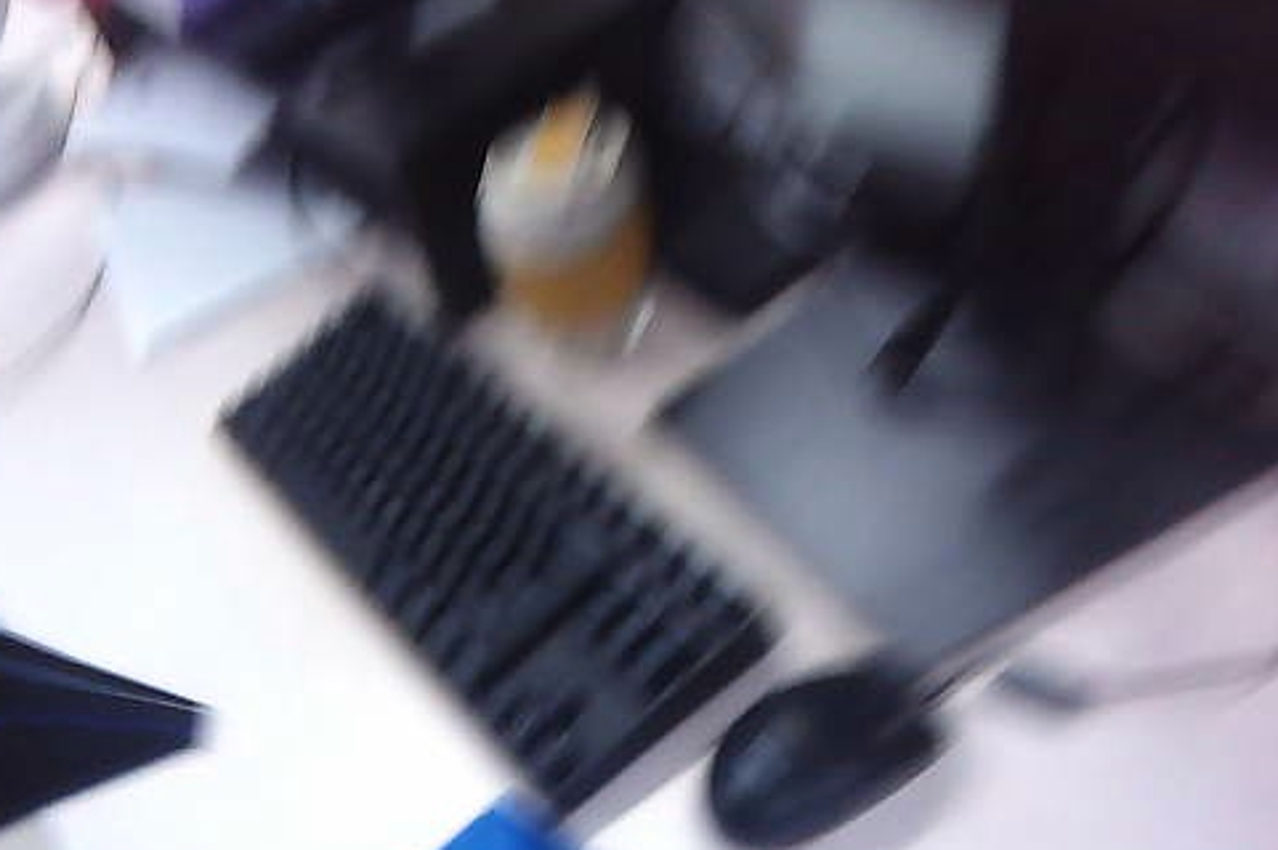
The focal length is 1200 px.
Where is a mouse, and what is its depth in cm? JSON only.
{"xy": [835, 739], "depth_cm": 50.1}
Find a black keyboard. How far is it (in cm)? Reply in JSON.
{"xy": [564, 614], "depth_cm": 57.5}
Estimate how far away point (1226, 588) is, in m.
0.53
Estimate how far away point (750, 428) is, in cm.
64.7
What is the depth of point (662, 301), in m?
0.74
